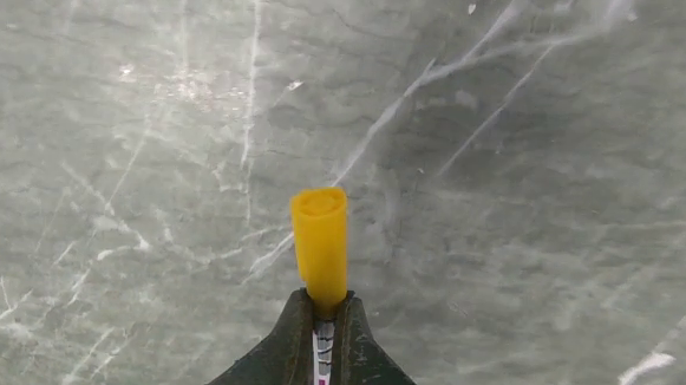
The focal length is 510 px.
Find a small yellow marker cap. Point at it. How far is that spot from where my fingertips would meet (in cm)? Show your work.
Where the fingertips would meet: pixel (333, 306), depth ≈ 14.9 cm
Small yellow marker cap: pixel (319, 207), depth ≈ 11.1 cm
Forward = object depth − fingertip depth = 11.1 − 14.9 = -3.8 cm
Right of the fingertips ≈ -0.1 cm
Down from the fingertips ≈ -2.6 cm
Distance = √(forward² + right² + down²) = √((-3.8)² + (-0.1)² + (-2.6)²) = 4.6 cm
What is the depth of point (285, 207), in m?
0.200
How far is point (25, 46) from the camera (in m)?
0.166
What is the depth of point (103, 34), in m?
0.164
